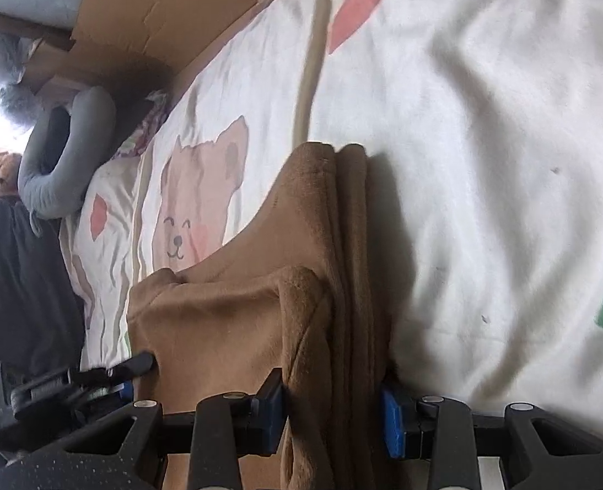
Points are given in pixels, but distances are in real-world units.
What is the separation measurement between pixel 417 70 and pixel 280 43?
16.4cm

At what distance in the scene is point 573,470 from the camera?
2.02 inches

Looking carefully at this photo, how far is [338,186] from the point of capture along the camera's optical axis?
154 millimetres

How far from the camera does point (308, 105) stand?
0.234 meters

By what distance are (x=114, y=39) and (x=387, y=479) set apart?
71.5 centimetres

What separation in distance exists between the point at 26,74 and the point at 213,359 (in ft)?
2.510

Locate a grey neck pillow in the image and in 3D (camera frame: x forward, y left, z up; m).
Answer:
[62, 156], at (0.631, 0.426, 0.163)

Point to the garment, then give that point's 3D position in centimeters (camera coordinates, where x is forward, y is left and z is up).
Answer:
(233, 316), at (19.1, 3.2, -3.3)

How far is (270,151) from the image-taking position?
25.8cm

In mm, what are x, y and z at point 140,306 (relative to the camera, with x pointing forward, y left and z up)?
(265, 111, -40)

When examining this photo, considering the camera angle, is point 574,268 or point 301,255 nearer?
point 574,268

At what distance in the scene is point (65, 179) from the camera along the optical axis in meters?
0.629

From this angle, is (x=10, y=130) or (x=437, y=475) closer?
(x=437, y=475)

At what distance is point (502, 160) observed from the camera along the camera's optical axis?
122 mm

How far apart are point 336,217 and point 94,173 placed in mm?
622

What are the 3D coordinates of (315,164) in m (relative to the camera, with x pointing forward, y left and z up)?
(0.152, -0.005, 0.030)

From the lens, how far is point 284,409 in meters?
0.113

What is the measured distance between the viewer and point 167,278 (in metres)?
0.262
